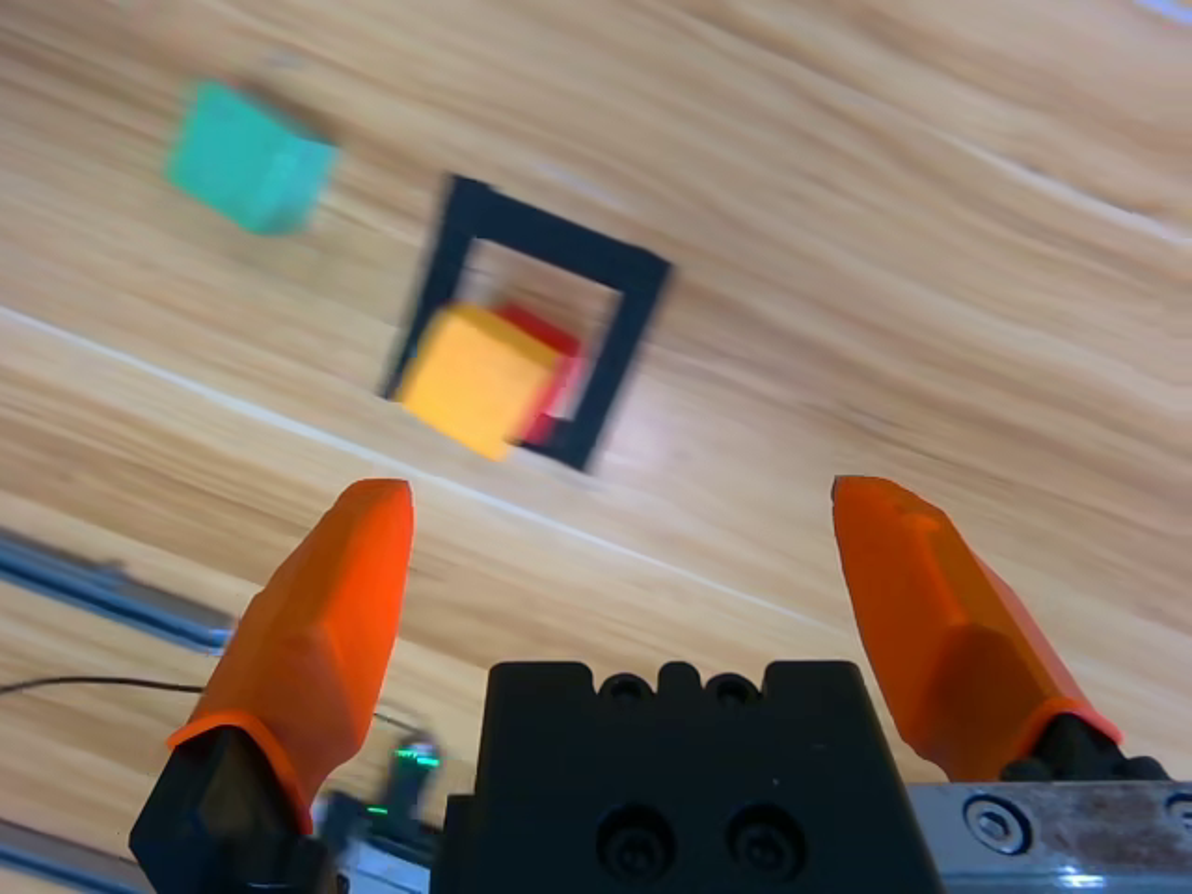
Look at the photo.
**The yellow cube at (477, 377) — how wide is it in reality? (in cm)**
4.4 cm

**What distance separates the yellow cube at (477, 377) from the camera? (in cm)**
24.5 cm

